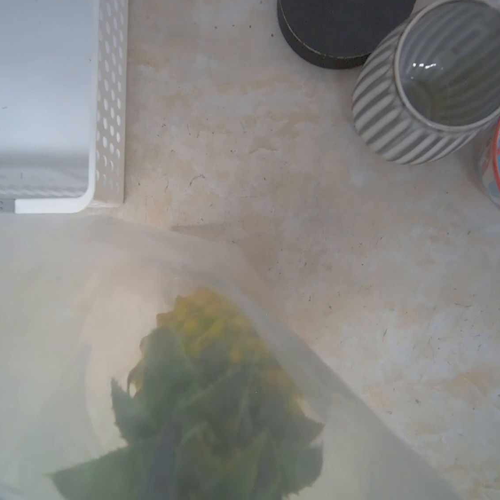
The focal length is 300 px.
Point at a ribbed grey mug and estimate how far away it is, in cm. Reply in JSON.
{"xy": [438, 81], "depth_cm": 23.2}
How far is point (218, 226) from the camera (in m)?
0.294
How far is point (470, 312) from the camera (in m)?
0.270
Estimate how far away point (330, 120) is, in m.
0.279
